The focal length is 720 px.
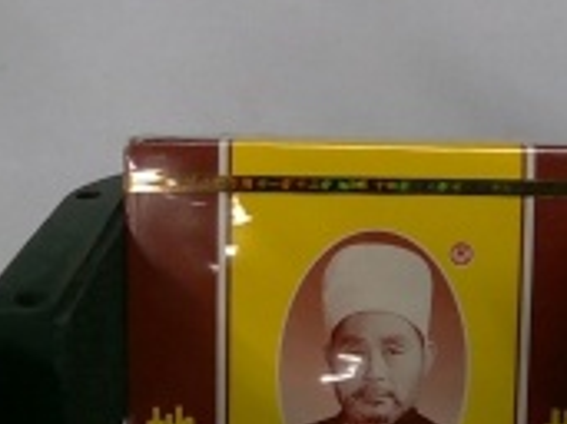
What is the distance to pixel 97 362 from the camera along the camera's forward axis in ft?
0.249

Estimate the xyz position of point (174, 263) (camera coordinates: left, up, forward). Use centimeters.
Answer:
(1.3, -0.6, 8.5)

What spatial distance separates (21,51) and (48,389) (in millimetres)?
126

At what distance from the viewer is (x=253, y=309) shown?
85 millimetres

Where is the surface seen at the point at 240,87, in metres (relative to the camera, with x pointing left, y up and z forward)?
(0.010, 0.029, 0.166)

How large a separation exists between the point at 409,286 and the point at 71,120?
0.108m

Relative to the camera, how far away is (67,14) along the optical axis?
0.570ft

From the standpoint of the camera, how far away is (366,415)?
3.35 inches

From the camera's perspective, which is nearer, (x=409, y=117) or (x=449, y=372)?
(x=449, y=372)

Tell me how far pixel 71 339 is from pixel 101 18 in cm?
12.2

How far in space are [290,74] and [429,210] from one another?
9.0 centimetres

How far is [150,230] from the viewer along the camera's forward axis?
3.34 inches

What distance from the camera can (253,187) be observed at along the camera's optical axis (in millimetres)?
84

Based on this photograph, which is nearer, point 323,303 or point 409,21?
point 323,303

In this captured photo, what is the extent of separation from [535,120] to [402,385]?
9.5cm

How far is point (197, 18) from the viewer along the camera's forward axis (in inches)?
6.74

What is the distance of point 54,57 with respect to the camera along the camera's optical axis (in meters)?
0.171

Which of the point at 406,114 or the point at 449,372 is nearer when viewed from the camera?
the point at 449,372

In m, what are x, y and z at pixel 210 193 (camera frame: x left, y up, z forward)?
(0.008, 0.002, 0.084)

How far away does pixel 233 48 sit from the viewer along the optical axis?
169 millimetres
